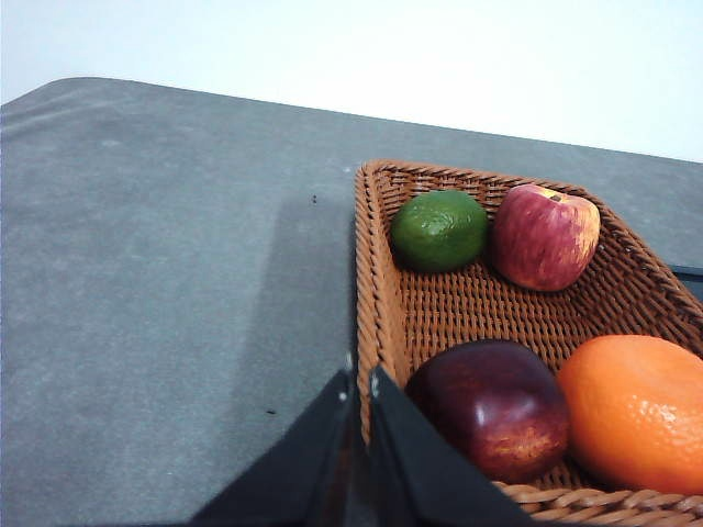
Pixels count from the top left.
(1) In terms of depth, which comes first from the camera: point column 314, row 422 or point column 77, row 201?
Solution: The nearer one is point column 314, row 422.
(2) Give a pixel on the plum, and its distance along the optical axis in millimetres.
Solution: column 494, row 407, 193 mm
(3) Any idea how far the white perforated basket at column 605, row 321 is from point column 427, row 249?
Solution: I can't tell, because I don't see any white perforated basket.
(4) Estimate the distance from the camera to the red-yellow apple.
Solution: 330 mm, roughly.
(5) Locate the basket with one point.
Solution: column 483, row 313
(6) What's nearer the camera in this picture, the green lime or point column 611, row 374?
Solution: That's point column 611, row 374.
